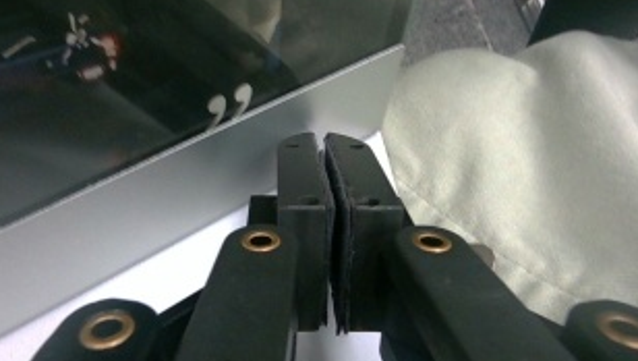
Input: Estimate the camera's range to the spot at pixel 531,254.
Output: About 166 millimeters.
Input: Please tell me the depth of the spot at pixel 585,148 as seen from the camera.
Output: About 178 millimeters.
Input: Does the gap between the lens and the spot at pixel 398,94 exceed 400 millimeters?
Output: No.
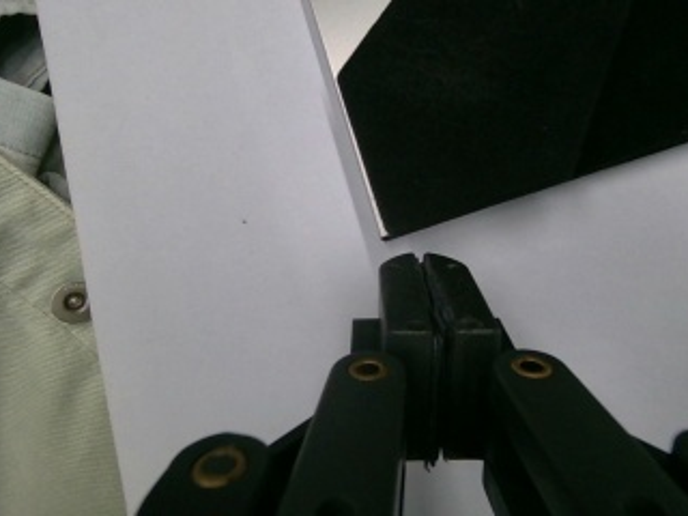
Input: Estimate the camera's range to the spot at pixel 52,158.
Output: About 210 millimeters.
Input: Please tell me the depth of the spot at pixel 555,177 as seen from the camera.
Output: About 121 millimeters.
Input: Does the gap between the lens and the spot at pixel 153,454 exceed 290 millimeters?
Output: No.
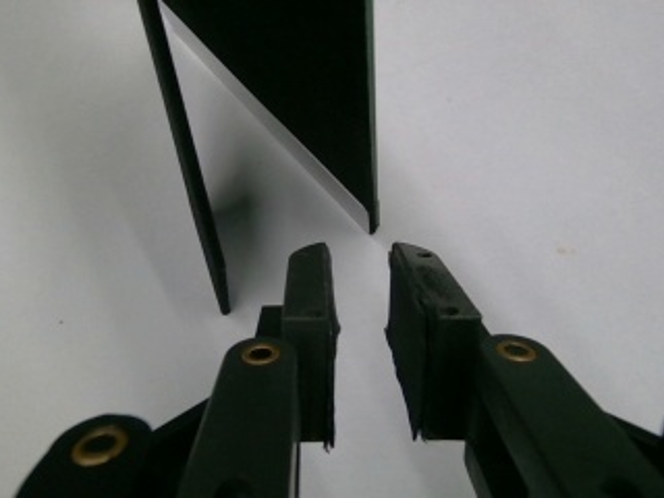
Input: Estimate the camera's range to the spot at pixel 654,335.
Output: About 185 millimeters.
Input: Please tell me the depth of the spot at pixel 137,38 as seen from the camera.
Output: About 233 millimeters.
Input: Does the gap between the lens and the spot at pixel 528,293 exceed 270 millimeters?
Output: No.
